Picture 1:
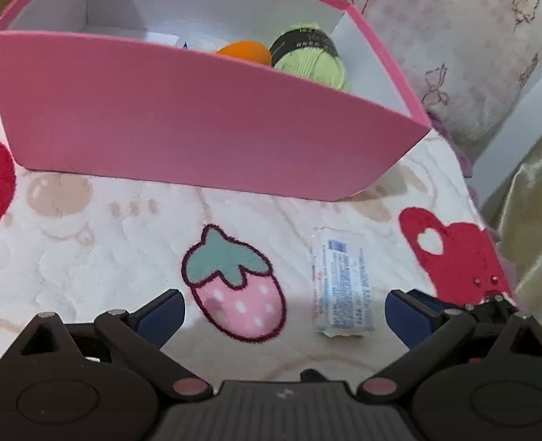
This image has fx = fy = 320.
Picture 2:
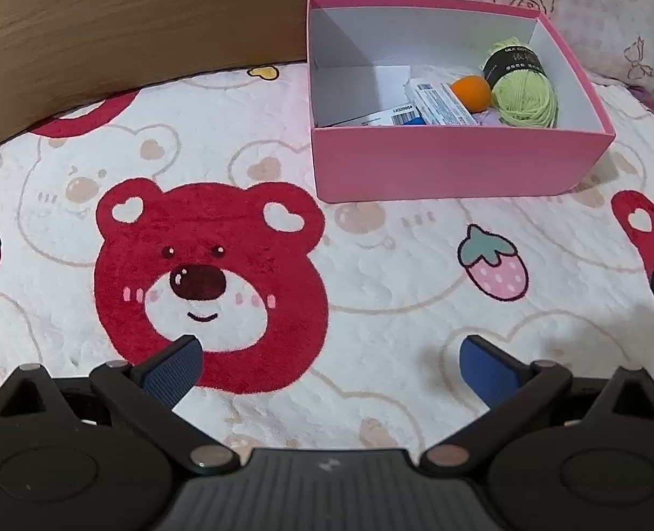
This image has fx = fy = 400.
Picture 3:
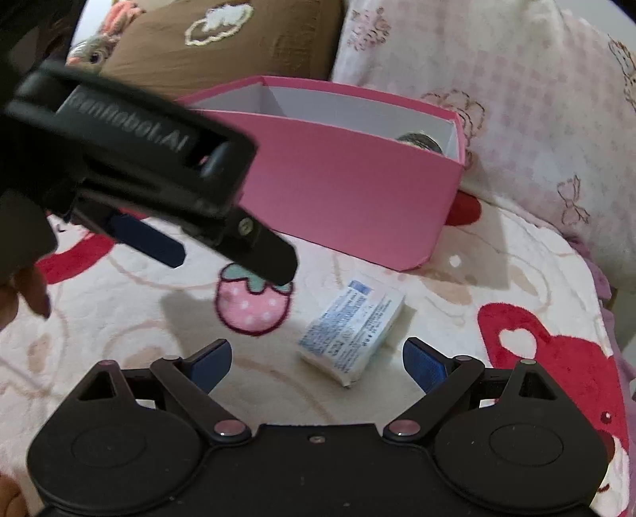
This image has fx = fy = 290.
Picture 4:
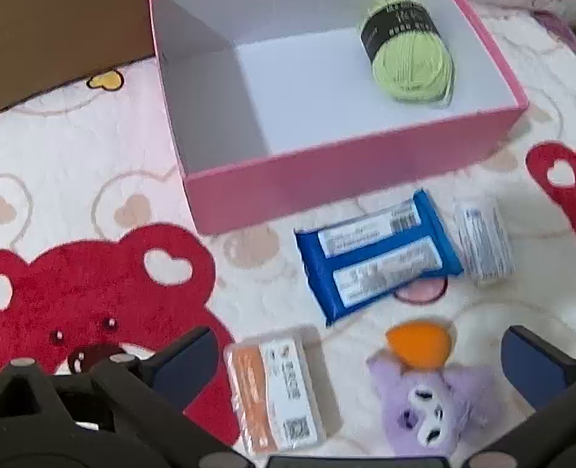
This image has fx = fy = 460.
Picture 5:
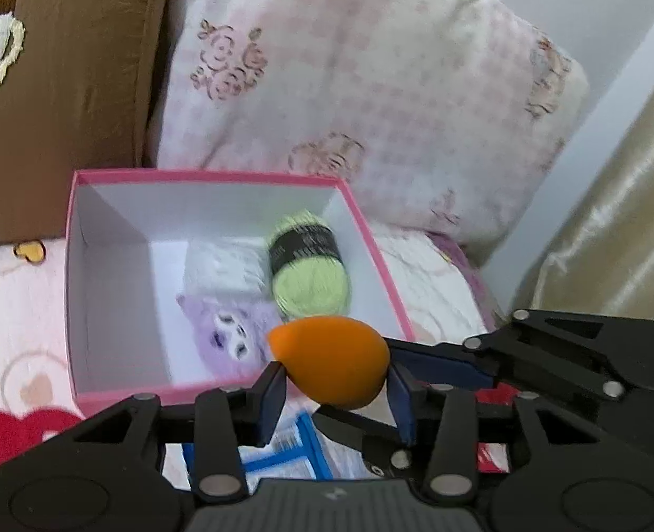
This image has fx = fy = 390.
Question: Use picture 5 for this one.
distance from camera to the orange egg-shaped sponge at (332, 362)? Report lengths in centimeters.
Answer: 15.3

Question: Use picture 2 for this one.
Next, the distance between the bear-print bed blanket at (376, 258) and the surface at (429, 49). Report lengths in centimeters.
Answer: 28.3

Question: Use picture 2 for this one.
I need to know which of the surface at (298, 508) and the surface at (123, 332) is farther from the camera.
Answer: surface at (123, 332)

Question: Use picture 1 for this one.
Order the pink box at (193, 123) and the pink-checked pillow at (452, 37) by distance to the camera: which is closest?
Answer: pink box

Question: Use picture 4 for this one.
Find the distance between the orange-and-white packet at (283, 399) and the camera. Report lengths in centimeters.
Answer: 32.5

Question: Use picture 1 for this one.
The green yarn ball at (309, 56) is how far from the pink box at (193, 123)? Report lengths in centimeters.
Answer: 15.3

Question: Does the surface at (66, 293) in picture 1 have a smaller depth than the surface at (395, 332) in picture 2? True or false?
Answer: true

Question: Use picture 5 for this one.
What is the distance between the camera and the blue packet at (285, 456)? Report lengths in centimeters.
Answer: 33.1

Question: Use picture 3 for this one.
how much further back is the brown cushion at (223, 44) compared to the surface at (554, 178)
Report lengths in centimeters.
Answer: 7.3

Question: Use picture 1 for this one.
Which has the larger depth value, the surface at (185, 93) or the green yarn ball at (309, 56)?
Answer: green yarn ball at (309, 56)

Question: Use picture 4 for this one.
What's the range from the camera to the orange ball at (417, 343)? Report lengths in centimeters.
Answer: 34.9

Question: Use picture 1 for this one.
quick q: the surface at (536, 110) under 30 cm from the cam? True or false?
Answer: false

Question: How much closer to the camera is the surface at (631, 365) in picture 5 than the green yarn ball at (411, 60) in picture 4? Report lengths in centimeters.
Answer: 29.0

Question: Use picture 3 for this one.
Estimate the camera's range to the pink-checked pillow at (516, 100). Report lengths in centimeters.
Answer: 28.1

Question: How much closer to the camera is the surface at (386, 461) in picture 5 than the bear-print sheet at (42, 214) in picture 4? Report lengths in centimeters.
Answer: 26.6

